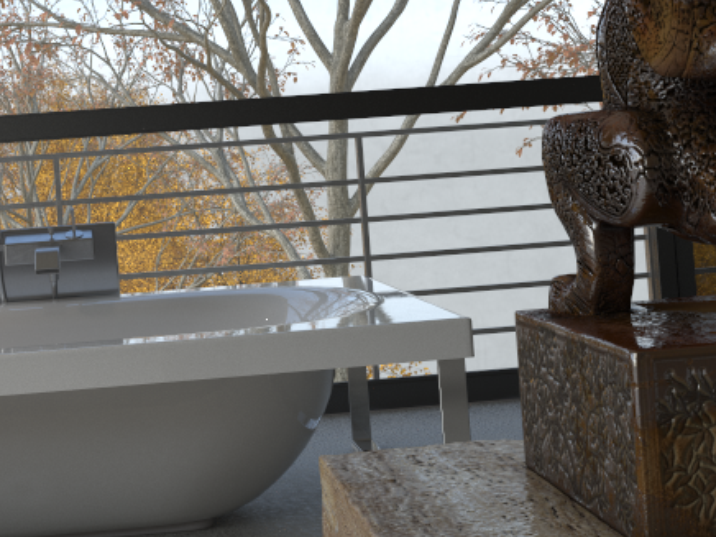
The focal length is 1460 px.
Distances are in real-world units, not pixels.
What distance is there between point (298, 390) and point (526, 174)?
3.70m

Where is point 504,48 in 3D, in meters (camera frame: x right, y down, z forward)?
(0.69, -1.04, 6.91)

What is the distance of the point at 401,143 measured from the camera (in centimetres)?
1888

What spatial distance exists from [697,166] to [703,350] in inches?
3.3

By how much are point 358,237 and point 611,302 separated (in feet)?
19.9

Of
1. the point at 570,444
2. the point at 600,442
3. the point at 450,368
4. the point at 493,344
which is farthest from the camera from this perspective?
the point at 493,344

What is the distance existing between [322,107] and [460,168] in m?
1.99

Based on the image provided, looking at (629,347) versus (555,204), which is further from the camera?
(555,204)

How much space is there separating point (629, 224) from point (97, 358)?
245cm

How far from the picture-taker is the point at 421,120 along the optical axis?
6694 mm

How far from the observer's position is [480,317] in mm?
6833

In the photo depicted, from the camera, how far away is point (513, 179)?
694 centimetres

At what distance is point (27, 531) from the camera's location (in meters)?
3.36

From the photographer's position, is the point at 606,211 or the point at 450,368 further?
the point at 450,368

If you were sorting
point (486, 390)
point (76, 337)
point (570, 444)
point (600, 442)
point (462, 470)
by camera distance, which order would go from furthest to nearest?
1. point (486, 390)
2. point (76, 337)
3. point (462, 470)
4. point (570, 444)
5. point (600, 442)

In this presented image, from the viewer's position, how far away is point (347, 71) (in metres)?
17.6

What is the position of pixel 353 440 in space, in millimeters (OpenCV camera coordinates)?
(-16, 506, 4397)

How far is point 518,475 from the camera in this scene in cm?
68

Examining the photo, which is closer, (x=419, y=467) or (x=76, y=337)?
(x=419, y=467)

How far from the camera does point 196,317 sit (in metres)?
4.11

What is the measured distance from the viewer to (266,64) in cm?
1751

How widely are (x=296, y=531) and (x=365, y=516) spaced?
9.43 feet

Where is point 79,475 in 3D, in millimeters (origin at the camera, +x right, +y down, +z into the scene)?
(-623, 461, 3268)
